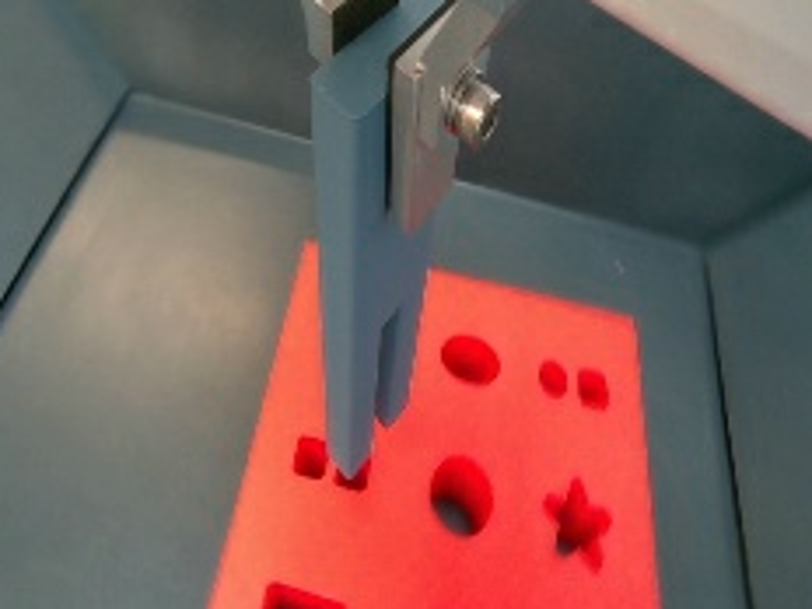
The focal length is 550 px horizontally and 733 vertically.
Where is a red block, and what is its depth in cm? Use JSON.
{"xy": [337, 603], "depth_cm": 28.3}
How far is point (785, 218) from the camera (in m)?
0.411
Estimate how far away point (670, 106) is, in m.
0.414
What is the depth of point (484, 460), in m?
0.318
